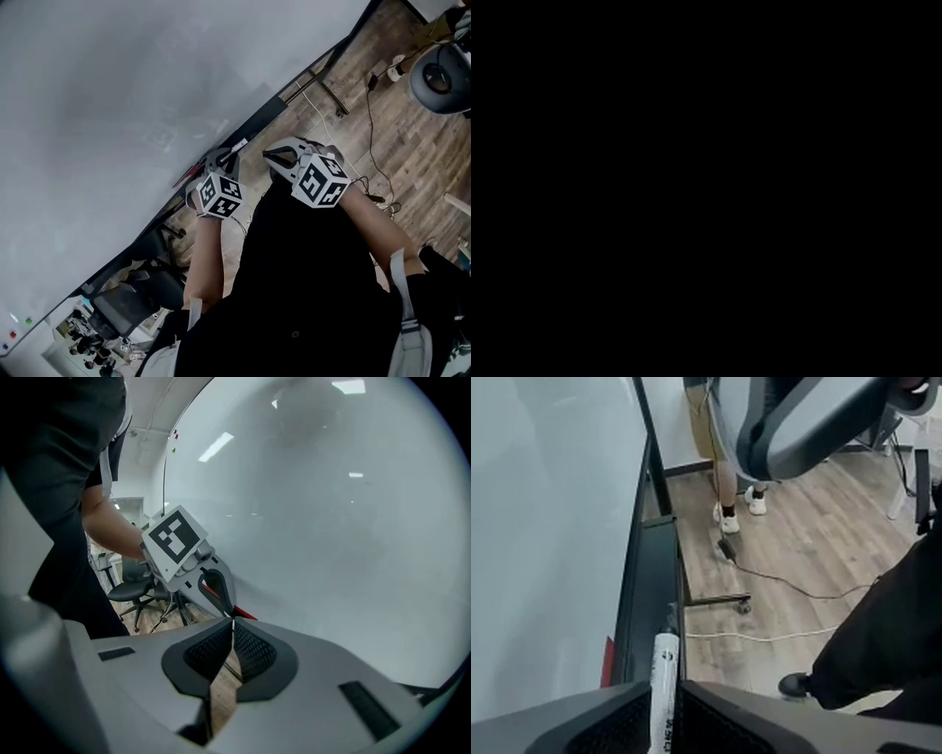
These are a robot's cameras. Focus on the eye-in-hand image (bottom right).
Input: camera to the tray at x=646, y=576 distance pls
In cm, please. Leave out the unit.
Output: 19.8
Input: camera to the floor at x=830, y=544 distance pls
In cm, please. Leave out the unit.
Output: 128.1
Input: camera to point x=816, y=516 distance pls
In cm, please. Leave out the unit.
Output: 143.0
